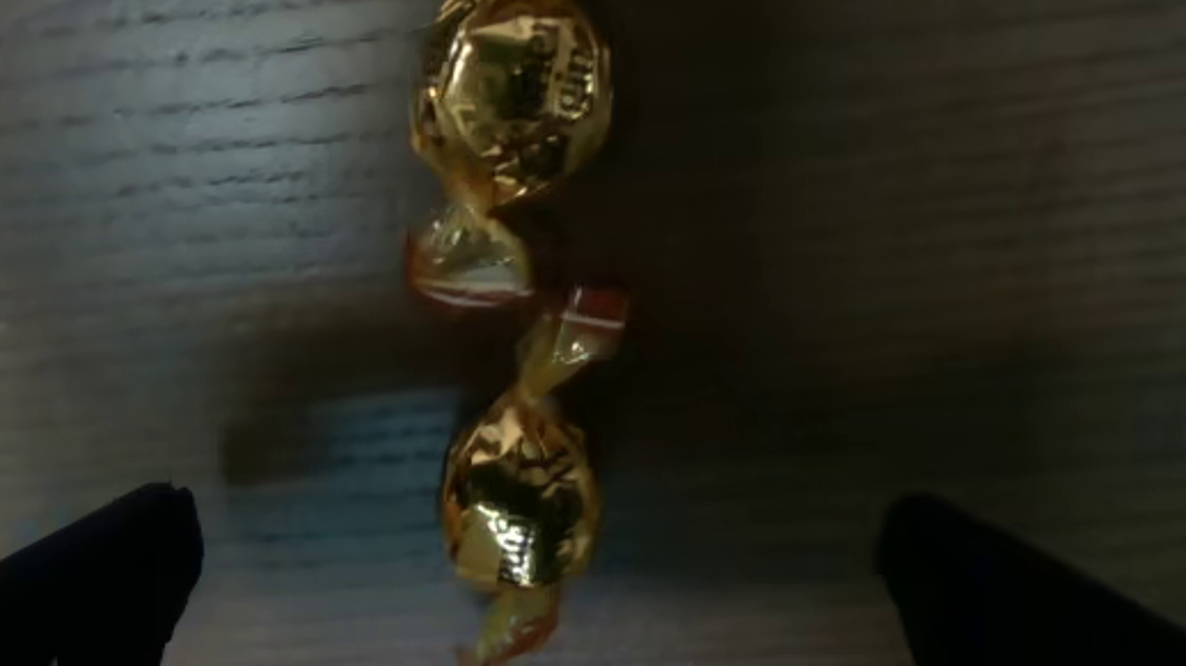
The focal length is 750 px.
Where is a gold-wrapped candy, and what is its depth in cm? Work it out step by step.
Pixel: (518, 493)
Endpoints: (448, 464), (593, 483)
Span in pixels = √((593 − 448)² + (483 − 464)²) = 146 px
Physical span ≈ 1.9 cm
Distance = focal length × physical span / span in pixels = 750 × 1.9 / 146 = 9.8 cm
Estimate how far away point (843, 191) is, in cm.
9.7
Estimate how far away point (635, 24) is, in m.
0.09
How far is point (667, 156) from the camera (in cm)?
9.6
